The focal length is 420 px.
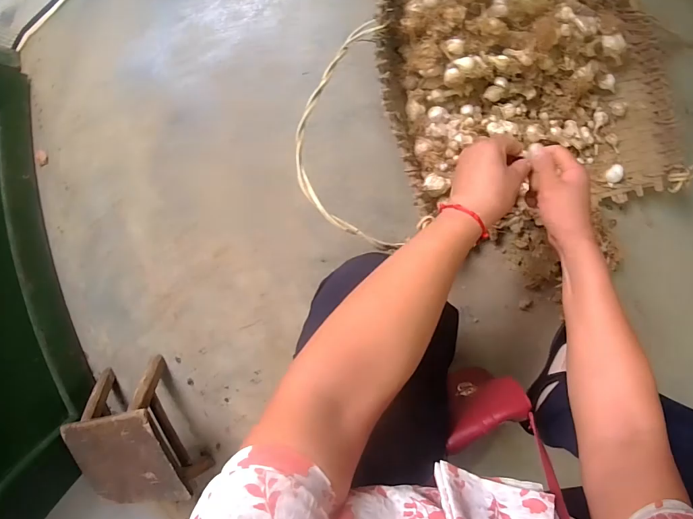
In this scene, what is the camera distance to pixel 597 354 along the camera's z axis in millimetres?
326

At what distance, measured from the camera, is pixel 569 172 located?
38.0cm

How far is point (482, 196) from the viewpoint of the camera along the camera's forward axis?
360mm

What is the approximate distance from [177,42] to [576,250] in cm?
69.6

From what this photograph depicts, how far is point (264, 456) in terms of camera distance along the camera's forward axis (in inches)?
9.05

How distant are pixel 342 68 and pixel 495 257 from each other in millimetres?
370

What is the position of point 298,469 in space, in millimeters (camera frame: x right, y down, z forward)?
(-35, 123, 225)

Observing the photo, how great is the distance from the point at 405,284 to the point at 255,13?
532mm

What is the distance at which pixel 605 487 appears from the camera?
0.826 feet

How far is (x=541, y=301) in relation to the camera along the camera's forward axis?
0.595 metres

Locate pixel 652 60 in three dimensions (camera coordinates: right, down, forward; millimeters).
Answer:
(406, -300, 419)

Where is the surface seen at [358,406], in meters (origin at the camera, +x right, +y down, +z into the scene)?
(0.005, 0.104, 0.284)

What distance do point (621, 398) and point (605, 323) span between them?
0.075 m

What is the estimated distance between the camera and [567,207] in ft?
1.228

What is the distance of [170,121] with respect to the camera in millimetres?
629

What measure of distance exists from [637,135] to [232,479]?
2.171 ft

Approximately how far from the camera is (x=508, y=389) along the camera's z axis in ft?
1.420
